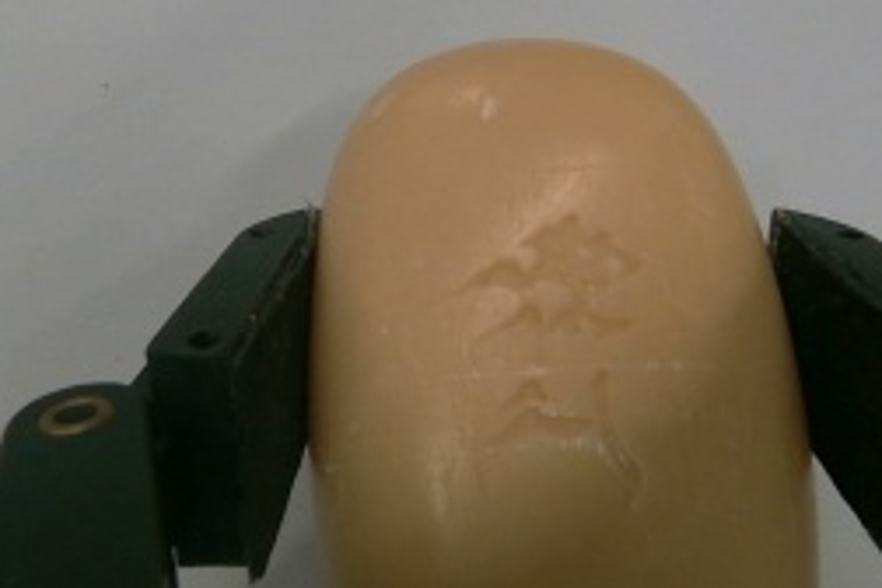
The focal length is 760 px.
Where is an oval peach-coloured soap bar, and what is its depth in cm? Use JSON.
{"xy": [561, 456], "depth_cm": 7.2}
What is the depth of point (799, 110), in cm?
14.6
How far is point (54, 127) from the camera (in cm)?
13.7
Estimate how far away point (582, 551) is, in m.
0.070
